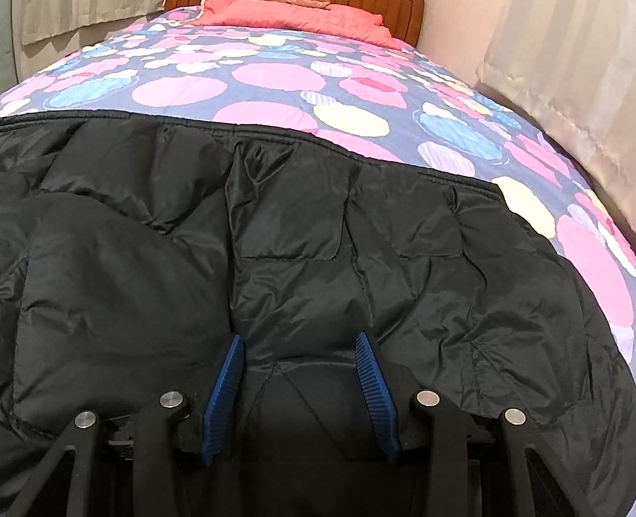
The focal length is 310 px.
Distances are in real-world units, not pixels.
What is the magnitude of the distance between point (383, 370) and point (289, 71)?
1.726 feet

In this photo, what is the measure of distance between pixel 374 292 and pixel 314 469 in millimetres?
76

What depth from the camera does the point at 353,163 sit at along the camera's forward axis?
0.18m

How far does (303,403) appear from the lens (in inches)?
4.02

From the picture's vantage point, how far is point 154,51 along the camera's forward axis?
526mm

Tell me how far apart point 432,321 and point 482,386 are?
0.133 ft

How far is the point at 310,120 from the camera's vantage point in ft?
1.07

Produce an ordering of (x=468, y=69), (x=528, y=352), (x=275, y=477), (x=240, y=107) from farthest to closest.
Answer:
1. (x=468, y=69)
2. (x=240, y=107)
3. (x=528, y=352)
4. (x=275, y=477)

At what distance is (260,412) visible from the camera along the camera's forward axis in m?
0.10

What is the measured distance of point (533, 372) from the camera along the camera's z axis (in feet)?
0.39

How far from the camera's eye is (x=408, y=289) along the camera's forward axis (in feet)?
0.44

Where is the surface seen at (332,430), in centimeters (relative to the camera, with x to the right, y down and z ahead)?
(0.6, 6.1, 9.5)

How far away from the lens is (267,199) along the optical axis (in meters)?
0.15

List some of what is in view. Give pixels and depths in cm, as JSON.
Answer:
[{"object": "puffy black quilted jacket", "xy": [277, 242], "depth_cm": 13.8}, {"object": "coral pillow", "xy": [297, 16], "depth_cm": 98.7}, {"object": "dotted bedspread", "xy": [277, 78], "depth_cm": 41.9}]

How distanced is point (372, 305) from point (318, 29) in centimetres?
130.1

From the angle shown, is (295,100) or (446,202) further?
(295,100)

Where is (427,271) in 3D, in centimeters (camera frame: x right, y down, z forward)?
(5.5, 0.6, 14.5)

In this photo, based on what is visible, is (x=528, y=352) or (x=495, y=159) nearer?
(x=528, y=352)
